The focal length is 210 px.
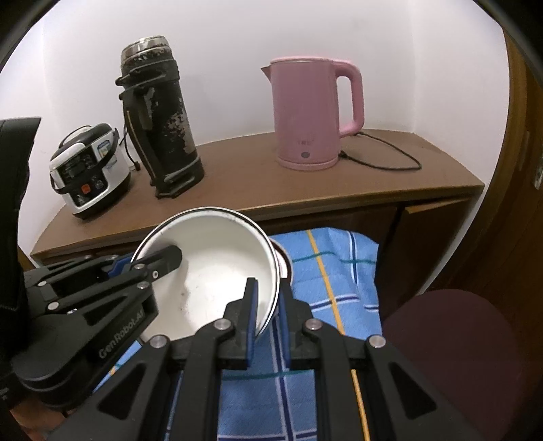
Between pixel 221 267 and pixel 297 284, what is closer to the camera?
pixel 221 267

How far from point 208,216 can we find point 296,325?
0.10m

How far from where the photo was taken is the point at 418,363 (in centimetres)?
24.4

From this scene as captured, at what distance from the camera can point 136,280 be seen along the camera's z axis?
0.10 m

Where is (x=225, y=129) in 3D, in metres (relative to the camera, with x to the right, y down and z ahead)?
(-0.125, -0.330, 0.604)

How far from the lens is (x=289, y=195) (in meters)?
0.34

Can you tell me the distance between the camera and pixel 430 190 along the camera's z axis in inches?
13.04

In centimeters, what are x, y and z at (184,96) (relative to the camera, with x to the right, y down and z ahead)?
(-24.9, -42.1, 51.1)

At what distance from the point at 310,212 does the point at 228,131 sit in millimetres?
440

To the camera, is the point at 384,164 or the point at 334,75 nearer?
the point at 334,75

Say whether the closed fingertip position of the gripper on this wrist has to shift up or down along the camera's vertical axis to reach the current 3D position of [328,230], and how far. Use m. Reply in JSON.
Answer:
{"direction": "up", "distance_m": 0.039}

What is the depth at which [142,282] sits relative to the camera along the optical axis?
0.298ft

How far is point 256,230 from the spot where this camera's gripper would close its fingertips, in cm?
3.9

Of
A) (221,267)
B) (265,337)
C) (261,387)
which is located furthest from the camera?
(265,337)

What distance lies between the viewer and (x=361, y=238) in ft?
1.10

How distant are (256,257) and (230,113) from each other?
1.925 feet

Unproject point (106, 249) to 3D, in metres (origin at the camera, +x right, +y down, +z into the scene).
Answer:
(-0.348, 0.038, 0.359)

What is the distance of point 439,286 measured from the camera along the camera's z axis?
2.028 feet

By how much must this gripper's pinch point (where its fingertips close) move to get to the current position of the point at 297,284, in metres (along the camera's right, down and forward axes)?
(0.043, 0.035, 0.146)

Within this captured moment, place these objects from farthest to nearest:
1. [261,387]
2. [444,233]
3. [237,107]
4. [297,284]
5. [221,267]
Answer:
[237,107] → [444,233] → [297,284] → [261,387] → [221,267]

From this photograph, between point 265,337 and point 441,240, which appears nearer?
point 265,337

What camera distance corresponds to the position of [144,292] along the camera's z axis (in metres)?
0.09

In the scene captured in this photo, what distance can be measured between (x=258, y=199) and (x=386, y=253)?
342 millimetres

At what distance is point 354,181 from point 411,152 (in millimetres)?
304

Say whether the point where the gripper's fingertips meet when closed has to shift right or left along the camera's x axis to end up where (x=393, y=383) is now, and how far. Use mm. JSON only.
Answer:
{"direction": "right", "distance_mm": 40}

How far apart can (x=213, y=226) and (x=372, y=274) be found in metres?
0.27

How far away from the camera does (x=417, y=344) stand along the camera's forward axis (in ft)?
0.90
